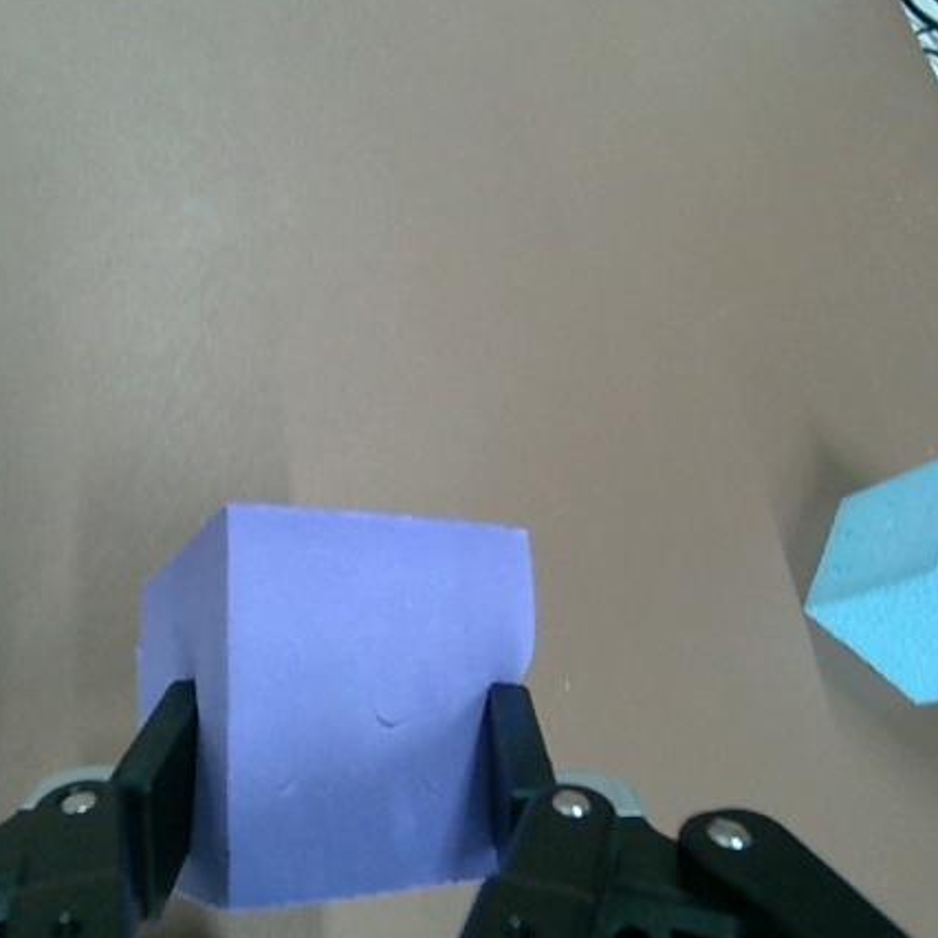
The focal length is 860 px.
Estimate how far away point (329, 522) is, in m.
0.145
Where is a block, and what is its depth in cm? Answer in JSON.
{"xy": [342, 641], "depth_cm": 13.9}
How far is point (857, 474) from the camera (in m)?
0.369
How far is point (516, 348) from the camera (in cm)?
32.8
